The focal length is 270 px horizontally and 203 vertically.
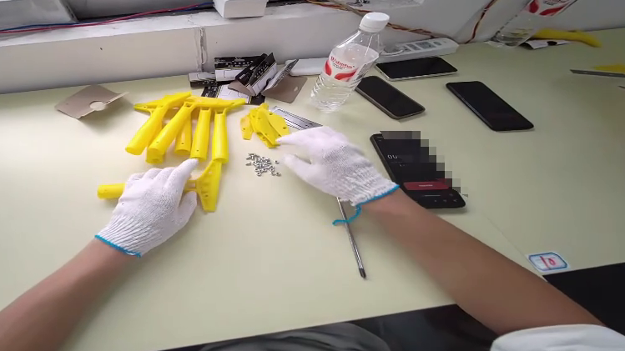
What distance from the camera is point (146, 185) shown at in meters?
0.316

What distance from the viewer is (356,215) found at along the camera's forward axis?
414mm

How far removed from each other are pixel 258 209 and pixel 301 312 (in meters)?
0.158

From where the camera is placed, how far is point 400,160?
516mm

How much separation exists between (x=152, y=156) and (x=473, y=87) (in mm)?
677

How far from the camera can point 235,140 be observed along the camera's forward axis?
1.502 feet

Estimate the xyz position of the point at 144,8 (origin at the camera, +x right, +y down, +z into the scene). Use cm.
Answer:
(-32.6, -45.5, 40.2)

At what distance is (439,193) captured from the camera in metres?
0.497

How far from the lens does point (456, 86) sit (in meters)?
0.663

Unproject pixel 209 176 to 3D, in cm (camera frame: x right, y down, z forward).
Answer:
(-15.6, 0.7, 39.9)

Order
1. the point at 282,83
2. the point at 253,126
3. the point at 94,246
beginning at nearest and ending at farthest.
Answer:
the point at 94,246 < the point at 253,126 < the point at 282,83

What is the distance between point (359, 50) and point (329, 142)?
0.207 meters

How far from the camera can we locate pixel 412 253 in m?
0.410

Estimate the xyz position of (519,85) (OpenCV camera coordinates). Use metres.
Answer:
(0.406, -0.259, 0.700)

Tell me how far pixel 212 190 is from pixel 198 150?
0.283 ft

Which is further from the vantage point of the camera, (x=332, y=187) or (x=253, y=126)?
(x=253, y=126)

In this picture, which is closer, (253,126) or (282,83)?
(253,126)

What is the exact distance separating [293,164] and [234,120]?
17.6 centimetres

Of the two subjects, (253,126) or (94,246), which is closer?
(94,246)

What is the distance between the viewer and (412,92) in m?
0.626

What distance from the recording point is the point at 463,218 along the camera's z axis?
502 mm

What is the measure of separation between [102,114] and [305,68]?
1.485 ft

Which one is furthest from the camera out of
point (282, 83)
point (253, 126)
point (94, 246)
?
point (282, 83)
